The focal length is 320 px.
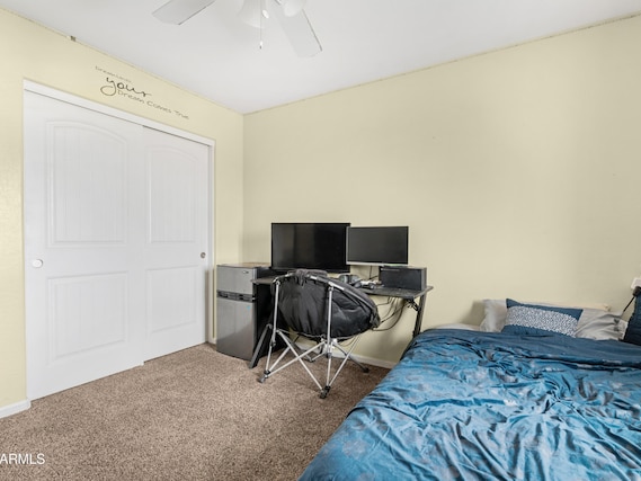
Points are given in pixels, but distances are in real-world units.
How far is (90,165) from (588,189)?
376cm

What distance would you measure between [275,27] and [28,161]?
197cm

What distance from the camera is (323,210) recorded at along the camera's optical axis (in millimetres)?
3281

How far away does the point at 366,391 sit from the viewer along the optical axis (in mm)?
2441

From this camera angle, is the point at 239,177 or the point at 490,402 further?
the point at 239,177

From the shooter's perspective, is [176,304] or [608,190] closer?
[608,190]

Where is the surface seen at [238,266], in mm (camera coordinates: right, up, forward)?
(-829, -263, 3202)

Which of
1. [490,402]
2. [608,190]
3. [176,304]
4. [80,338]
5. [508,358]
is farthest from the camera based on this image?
[176,304]

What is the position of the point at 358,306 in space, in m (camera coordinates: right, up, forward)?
(0.28, -0.48, 2.30)

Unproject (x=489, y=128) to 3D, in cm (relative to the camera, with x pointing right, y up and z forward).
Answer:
(135, 89, 250)

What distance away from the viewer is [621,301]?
2.08m

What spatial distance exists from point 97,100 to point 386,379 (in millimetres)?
2986

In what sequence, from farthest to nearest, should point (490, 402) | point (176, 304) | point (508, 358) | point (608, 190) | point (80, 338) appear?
point (176, 304) > point (80, 338) > point (608, 190) > point (508, 358) > point (490, 402)

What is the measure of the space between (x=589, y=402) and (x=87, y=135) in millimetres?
3522

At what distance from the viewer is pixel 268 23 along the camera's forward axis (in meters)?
2.20

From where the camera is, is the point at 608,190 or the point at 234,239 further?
the point at 234,239

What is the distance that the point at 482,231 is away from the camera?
253 centimetres

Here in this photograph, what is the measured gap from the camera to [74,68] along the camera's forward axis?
8.05 feet

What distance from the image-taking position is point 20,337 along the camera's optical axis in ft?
7.19

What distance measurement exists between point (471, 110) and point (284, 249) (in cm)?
205

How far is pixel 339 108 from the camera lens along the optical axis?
125 inches

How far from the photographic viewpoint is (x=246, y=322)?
3.12m

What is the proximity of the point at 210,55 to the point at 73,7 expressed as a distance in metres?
0.89
